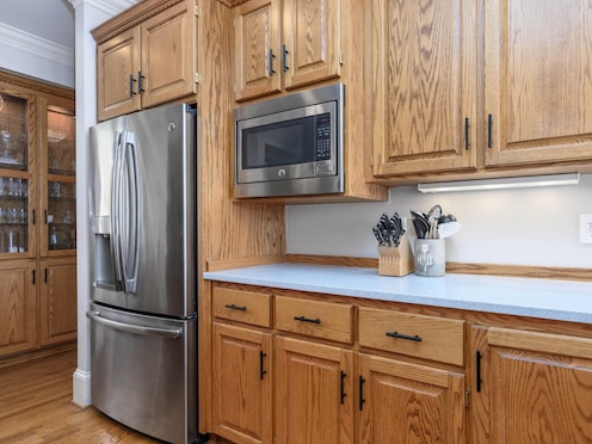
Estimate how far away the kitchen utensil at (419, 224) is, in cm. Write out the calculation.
Edges: (418, 212), (423, 239)
Actual size ≈ 12.2 cm
Size in pixels = sqrt((423 - 418)^2 + (239 - 212)^2) = 27 px
Focal length ≈ 380 px
Depth = focal length * actual size / size in pixels = 380 * 12.2 / 27 = 171.7 cm
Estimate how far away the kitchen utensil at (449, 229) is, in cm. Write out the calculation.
Edges: (437, 232), (461, 227)
Actual size ≈ 10.8 cm
Size in pixels = sqrt((461 - 437)^2 + (232 - 227)^2) = 25 px
Depth = focal length * actual size / size in pixels = 380 * 10.8 / 25 = 164.2 cm
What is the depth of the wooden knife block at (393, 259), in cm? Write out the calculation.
Edges: (401, 237), (401, 276)
Actual size ≈ 17.8 cm
Size in pixels = 276 - 237 = 39 px
Depth = focal length * actual size / size in pixels = 380 * 17.8 / 39 = 173.4 cm
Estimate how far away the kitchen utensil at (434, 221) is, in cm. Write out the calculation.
Edges: (437, 204), (430, 238)
Actual size ≈ 15.6 cm
Size in pixels = sqrt((437 - 430)^2 + (238 - 204)^2) = 35 px
Depth = focal length * actual size / size in pixels = 380 * 15.6 / 35 = 169.4 cm
